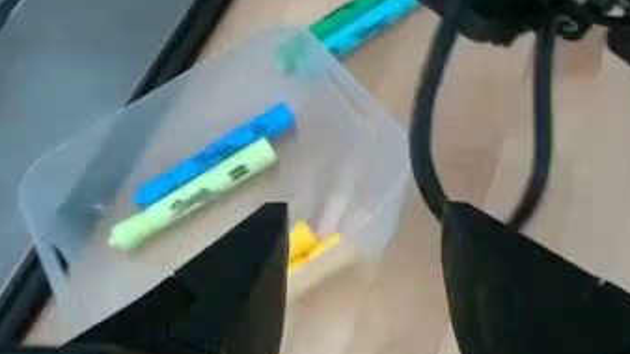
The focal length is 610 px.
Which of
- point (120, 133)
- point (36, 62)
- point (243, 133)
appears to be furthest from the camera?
point (36, 62)

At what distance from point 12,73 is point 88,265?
155.9 cm

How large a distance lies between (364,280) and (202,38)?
237 mm

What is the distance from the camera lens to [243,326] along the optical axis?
70mm

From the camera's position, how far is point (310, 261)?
13.76 inches

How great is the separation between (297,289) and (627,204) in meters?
0.21

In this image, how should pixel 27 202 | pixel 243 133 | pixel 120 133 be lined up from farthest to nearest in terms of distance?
1. pixel 243 133
2. pixel 120 133
3. pixel 27 202

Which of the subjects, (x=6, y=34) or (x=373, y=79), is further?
(x=6, y=34)

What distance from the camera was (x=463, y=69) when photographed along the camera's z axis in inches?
17.19

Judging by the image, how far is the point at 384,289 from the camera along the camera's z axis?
0.37 meters

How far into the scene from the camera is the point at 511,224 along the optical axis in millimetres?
374

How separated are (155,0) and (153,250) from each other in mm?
1545

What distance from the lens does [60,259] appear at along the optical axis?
34.5 centimetres

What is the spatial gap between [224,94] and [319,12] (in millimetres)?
118

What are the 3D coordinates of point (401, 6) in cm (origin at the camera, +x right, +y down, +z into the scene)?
(6.6, -13.1, 45.6)

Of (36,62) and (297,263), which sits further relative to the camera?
(36,62)

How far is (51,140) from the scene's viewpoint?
5.207 ft

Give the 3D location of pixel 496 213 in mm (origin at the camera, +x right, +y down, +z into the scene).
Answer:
(113, 22, 383)

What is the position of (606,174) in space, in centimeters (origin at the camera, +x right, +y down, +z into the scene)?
(18.3, -0.2, 38.4)

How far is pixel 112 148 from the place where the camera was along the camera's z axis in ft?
1.26

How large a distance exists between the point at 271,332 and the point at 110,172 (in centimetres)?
33.9

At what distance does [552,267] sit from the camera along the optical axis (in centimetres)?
8.0

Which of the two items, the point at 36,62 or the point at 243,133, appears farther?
the point at 36,62
